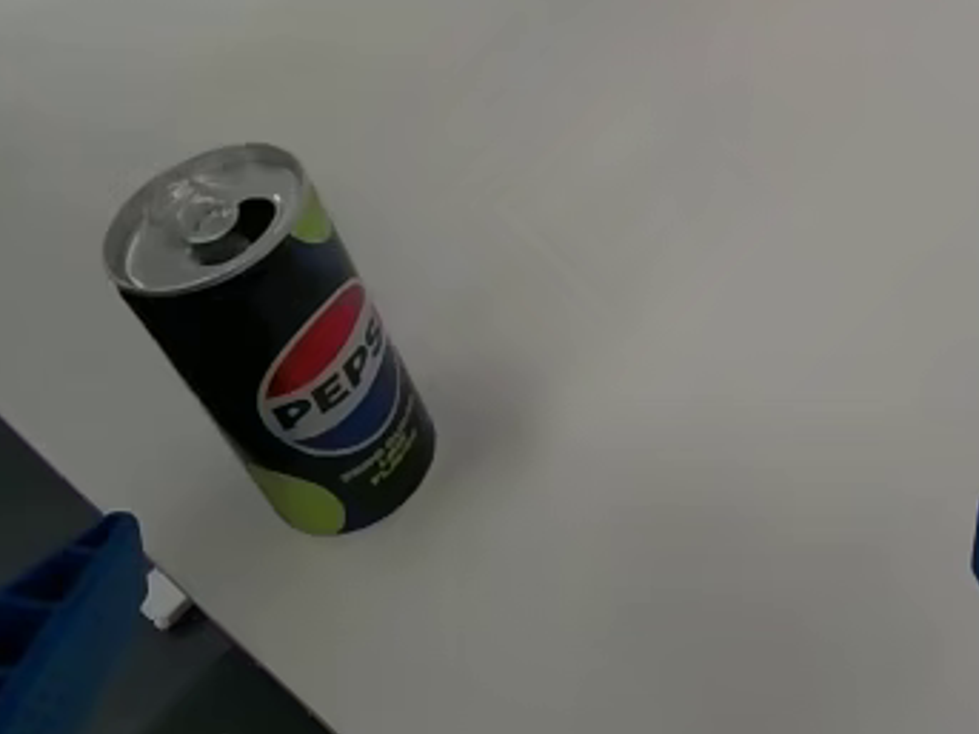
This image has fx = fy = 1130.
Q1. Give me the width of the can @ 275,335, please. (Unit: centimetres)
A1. Around 4.9 centimetres, I'd say.

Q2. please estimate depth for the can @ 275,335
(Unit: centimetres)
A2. About 26.4 centimetres.

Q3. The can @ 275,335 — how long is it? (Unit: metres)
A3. Maybe 0.111 metres.

